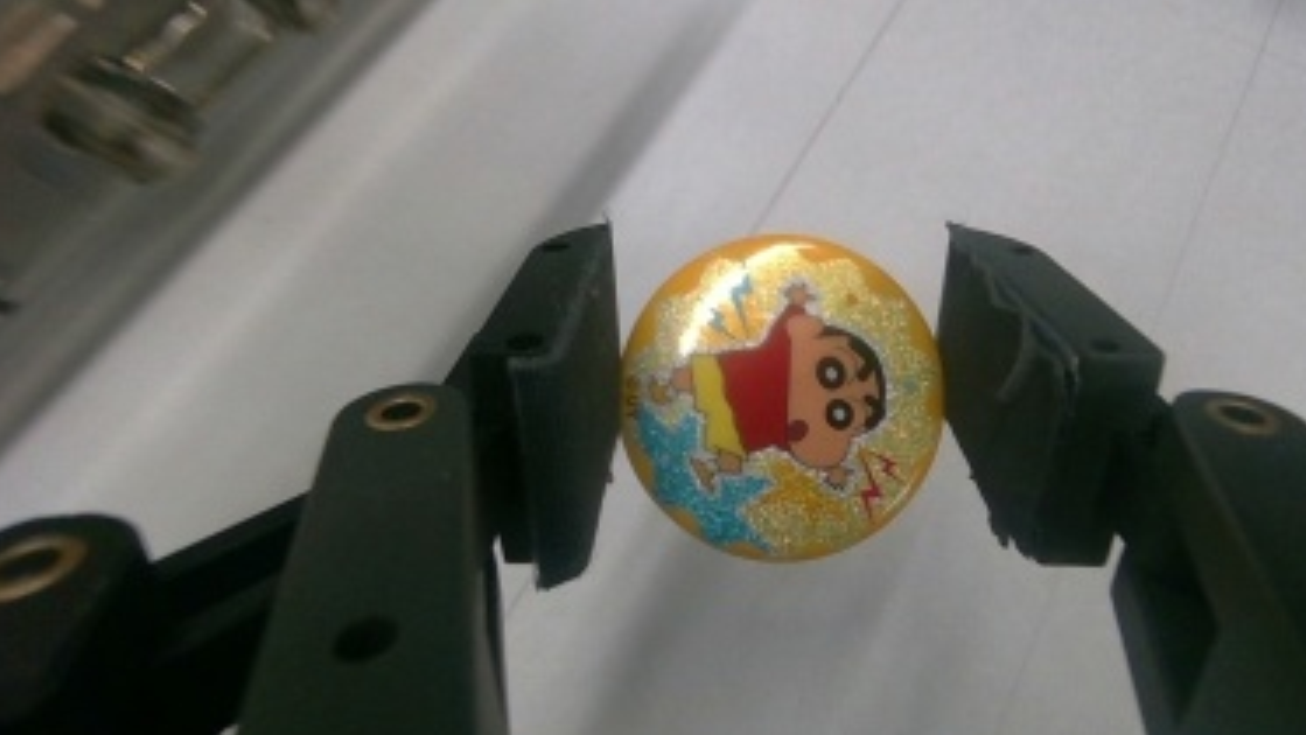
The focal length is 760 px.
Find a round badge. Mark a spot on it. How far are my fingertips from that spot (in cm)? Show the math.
Where the fingertips would meet: pixel (762, 328), depth ~ 10.8 cm
Round badge: pixel (782, 390), depth ~ 9.0 cm
Forward = object depth - fingertip depth = 9.0 - 10.8 = -1.8 cm
Right of the fingertips ~ 0.2 cm
Down from the fingertips ~ 0.8 cm
Straight-line distance = sqrt(forward**2 + right**2 + down**2) = sqrt((-1.8)**2 + 0.2**2 + 0.8**2) = 2.0 cm
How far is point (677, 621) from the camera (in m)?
0.147
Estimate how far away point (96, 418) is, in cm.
15.4
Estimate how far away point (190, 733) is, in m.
0.060
